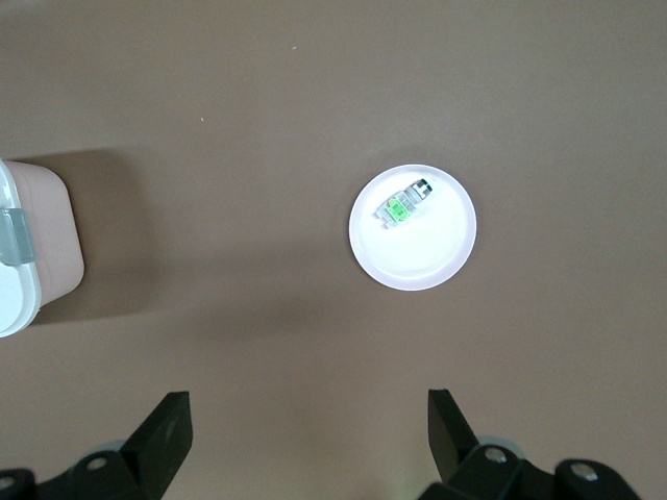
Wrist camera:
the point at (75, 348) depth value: 65 centimeters
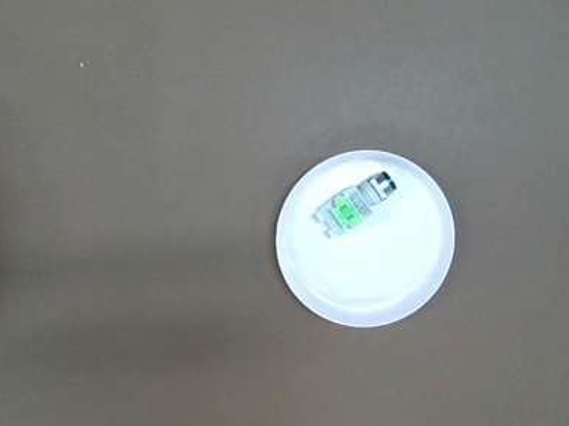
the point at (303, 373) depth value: 63 centimeters
